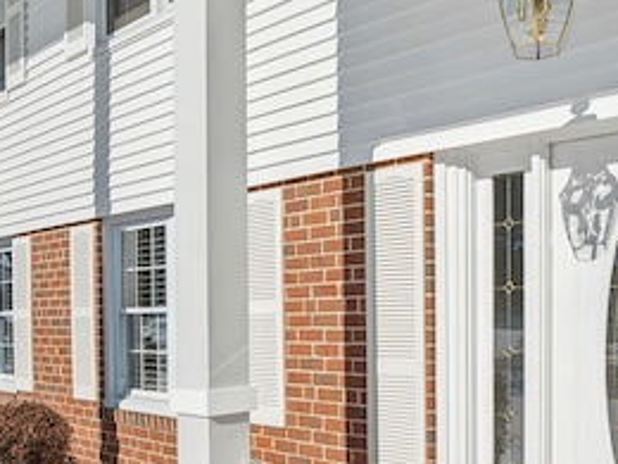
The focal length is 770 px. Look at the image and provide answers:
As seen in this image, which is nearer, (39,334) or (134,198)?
(134,198)

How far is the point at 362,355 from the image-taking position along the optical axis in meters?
4.42

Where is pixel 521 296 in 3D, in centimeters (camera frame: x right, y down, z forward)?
(110, 33, 387)

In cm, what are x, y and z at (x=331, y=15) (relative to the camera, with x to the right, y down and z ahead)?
(16, -128, 477)

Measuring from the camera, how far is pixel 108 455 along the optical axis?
21.7ft

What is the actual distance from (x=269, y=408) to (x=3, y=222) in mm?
4752

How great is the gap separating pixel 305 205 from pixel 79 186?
10.0ft

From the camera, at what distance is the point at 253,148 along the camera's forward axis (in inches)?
208

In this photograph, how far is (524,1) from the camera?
11.0 feet

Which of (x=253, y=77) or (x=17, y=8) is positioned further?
(x=17, y=8)

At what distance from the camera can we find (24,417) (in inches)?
157

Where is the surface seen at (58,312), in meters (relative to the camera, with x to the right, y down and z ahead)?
(-2.28, 0.77, 7.39)

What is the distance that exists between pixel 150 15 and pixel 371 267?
3.02 m

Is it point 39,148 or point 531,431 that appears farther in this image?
point 39,148

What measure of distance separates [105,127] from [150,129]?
746mm

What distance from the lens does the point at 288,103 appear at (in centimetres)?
506

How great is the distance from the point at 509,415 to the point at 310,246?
1628mm

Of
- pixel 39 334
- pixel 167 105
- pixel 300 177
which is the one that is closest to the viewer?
pixel 300 177

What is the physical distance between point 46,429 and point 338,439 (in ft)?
5.26

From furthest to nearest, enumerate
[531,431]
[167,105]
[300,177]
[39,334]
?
[39,334] > [167,105] > [300,177] > [531,431]

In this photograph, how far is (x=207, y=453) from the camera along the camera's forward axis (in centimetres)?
309

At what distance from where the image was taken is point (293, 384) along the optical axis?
15.8ft

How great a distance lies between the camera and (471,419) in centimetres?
397
